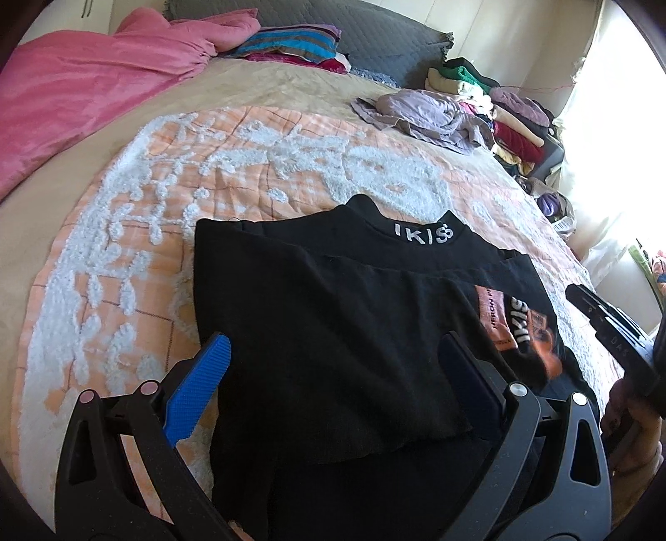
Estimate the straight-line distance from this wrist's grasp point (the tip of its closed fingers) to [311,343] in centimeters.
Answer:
1.7

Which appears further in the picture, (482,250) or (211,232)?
(482,250)

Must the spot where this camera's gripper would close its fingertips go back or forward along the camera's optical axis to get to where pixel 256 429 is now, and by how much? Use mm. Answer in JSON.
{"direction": "back", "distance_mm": 29}

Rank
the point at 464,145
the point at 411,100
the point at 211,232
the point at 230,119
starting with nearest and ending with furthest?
the point at 211,232
the point at 230,119
the point at 411,100
the point at 464,145

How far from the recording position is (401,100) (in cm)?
59.6

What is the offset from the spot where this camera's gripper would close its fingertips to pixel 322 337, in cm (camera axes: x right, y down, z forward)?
(-0.6, 0.6, 1.2)

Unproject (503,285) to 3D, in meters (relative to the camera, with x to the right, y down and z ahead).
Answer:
(0.198, 0.023, 0.249)

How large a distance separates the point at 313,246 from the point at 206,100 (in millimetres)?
515

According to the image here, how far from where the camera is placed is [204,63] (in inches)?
26.48

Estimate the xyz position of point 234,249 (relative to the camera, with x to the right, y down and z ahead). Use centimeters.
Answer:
(-6.5, -1.0, 16.3)

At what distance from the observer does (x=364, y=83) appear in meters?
1.069

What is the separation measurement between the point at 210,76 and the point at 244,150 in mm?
680

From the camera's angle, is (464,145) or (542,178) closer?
(464,145)

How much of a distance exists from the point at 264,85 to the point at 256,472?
0.845 m

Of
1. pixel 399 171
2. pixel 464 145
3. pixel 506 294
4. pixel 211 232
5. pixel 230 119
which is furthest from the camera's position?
pixel 464 145

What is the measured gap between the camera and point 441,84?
1.321 m

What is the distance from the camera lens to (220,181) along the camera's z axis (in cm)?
24.4

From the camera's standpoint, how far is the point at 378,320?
162mm

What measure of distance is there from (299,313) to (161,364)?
95mm

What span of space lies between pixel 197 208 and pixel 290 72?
1.031 metres

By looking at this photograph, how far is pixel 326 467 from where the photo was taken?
10.5 centimetres

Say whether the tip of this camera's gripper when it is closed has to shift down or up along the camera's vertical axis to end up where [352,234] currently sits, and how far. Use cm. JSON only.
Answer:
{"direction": "up", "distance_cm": 6.1}

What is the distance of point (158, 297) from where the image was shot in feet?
0.488

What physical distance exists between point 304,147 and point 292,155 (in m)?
0.040

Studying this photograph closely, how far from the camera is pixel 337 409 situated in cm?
11.4

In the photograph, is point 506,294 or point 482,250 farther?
point 482,250

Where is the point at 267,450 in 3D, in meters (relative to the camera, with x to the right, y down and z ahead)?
(-0.031, 0.088, 0.096)
